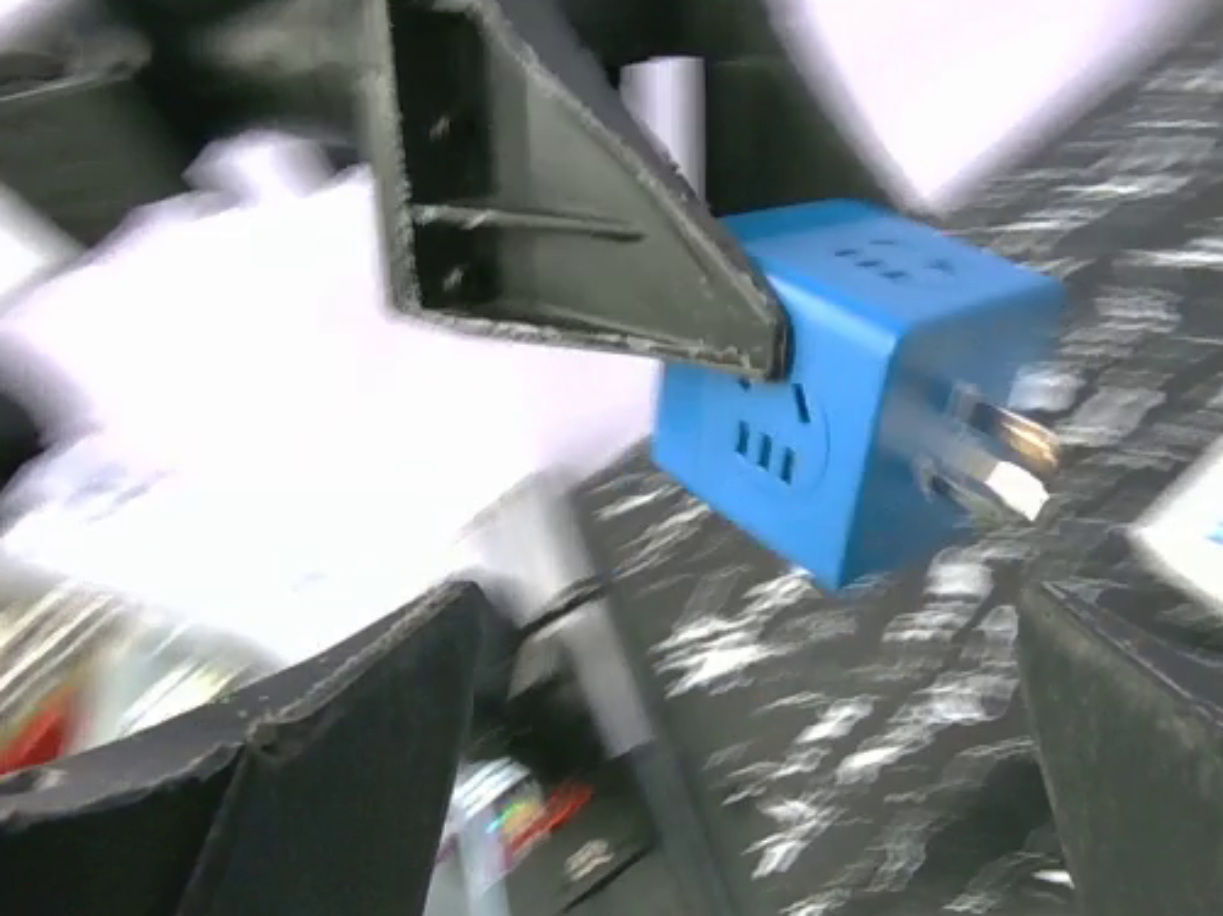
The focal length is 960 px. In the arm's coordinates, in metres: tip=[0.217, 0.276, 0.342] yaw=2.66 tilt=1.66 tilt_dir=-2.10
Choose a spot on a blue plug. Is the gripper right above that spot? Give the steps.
Blue plug: pixel (826, 460)
Where the gripper would land: below the picture
Gap right in the picture ≈ 0.011 m
Gap up in the picture ≈ 0.036 m
Picture right, in the arm's axes = (cos(yaw), sin(yaw)) = (cos(2.66), sin(2.66)) = (-0.886, 0.463)
Picture up, in the arm's axes = (-sin(yaw), cos(yaw)) = (-0.463, -0.886)
Move = gap right × picture right + gap up × picture up = 0.011 × (-0.886, 0.463) + 0.036 × (-0.463, -0.886) = (-0.026, -0.027) m
Target = tip + move = (0.217, 0.276) + (-0.026, -0.027) = (0.191, 0.249) m
Length of the move = √((-0.026)² + (-0.027)²) = 0.037 m
Lined up (within 0.02 m)? 0.037 ≥ 0.02, so no
